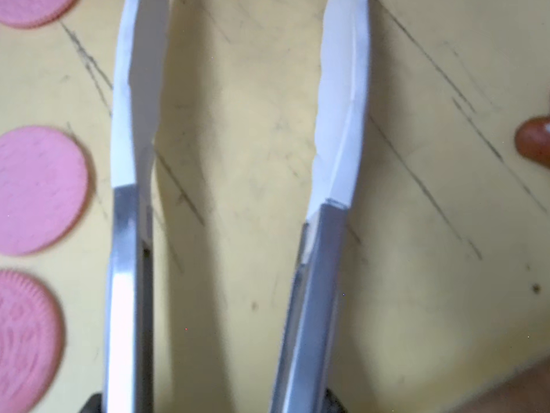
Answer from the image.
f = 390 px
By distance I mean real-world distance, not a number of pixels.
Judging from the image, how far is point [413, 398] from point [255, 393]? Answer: 4.2 centimeters.
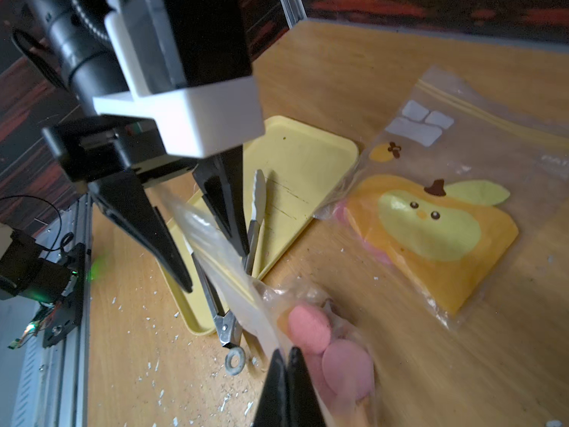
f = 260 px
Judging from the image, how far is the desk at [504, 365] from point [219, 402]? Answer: 24.4 centimeters.
